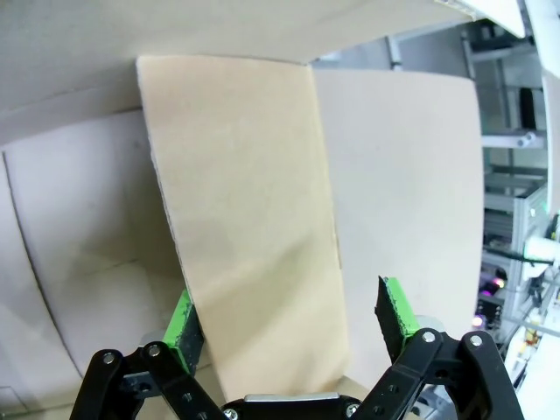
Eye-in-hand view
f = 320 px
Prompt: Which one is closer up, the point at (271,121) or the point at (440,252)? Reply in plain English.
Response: The nearer one is the point at (271,121).

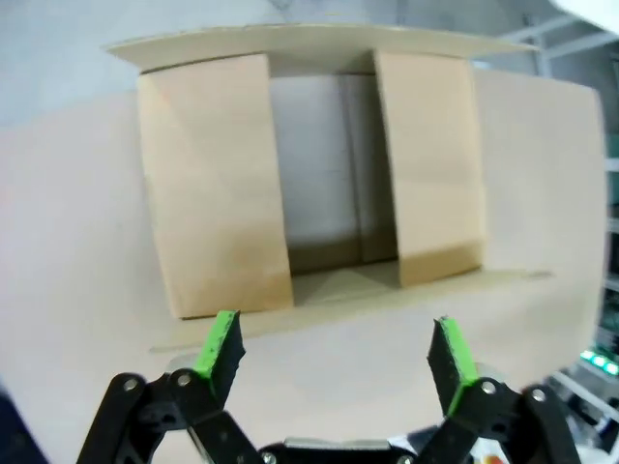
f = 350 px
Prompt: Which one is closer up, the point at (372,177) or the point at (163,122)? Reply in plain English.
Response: The nearer one is the point at (163,122).

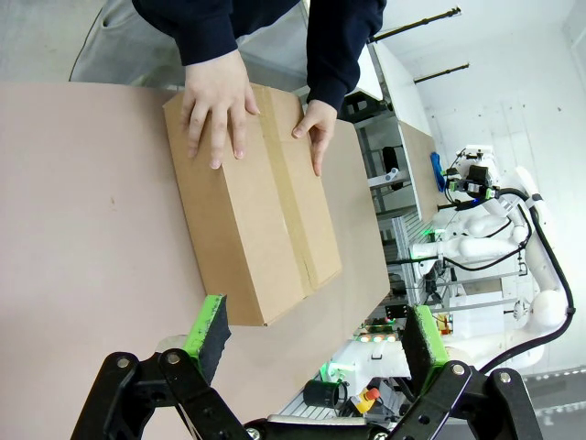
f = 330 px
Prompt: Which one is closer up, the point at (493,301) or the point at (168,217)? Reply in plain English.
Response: The nearer one is the point at (168,217).

